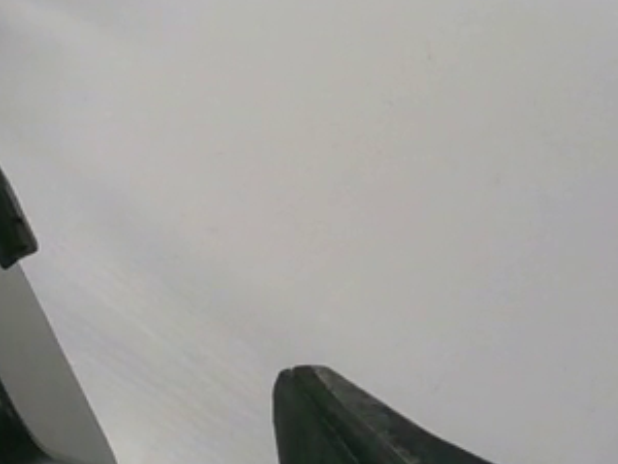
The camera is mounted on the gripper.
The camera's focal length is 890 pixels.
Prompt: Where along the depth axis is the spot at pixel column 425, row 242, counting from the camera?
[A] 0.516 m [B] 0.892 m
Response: A

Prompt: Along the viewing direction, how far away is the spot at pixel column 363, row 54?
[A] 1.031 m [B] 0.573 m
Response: B

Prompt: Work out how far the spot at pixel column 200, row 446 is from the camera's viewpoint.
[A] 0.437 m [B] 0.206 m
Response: A

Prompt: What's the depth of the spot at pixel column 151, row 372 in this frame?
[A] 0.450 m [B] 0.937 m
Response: A

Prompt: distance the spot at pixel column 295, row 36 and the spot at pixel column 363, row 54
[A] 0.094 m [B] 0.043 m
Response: B

